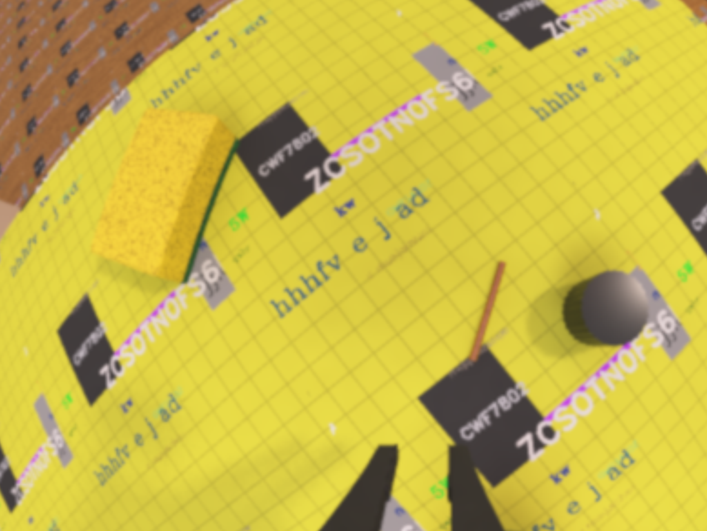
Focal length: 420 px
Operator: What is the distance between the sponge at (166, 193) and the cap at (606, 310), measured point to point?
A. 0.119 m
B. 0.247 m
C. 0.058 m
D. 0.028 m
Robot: B
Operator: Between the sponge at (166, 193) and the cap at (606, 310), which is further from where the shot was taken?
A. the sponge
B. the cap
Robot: A
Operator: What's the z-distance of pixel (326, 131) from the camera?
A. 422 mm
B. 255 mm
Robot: B
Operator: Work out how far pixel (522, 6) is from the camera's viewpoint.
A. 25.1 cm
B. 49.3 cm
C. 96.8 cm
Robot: A
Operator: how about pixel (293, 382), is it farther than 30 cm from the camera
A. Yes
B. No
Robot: B
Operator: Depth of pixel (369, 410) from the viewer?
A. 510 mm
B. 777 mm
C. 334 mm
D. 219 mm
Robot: D
